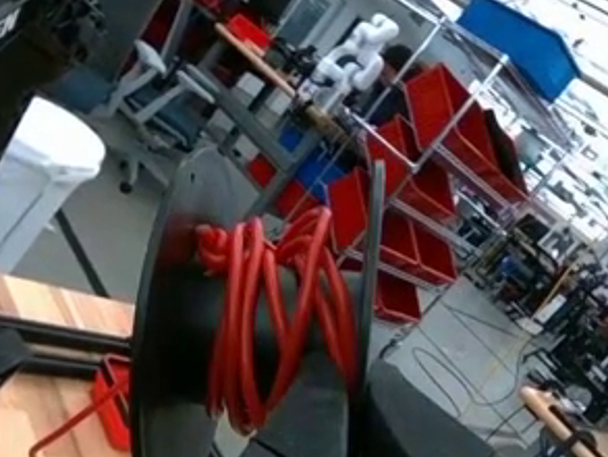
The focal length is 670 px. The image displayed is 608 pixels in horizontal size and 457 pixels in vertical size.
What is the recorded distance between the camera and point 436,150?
3.305 metres

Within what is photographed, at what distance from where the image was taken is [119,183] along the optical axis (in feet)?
12.241

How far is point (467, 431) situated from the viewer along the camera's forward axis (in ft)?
0.249

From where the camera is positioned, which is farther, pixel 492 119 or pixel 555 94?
pixel 492 119

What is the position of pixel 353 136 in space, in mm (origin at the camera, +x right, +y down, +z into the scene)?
(258, -480, 3578)

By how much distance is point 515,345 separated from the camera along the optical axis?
5241 millimetres

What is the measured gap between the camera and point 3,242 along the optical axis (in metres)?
1.936

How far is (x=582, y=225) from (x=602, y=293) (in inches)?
22.44

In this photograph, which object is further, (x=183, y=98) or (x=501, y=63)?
(x=183, y=98)

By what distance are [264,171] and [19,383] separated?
10.682ft

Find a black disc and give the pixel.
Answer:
(167,358)

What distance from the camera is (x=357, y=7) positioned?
5.439 m

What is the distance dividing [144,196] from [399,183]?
4.850ft

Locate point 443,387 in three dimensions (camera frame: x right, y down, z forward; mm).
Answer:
(896, 1032, 4301)

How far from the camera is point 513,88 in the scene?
3559 millimetres

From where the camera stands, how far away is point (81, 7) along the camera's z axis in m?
0.444

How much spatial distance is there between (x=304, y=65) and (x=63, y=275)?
2009mm

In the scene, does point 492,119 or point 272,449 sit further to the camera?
point 492,119
